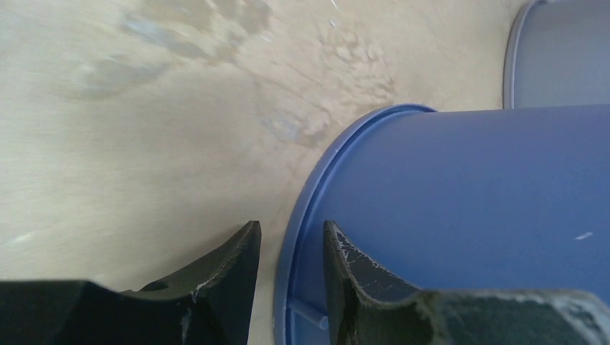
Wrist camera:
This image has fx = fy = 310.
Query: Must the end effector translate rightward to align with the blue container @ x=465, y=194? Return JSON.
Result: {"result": true}
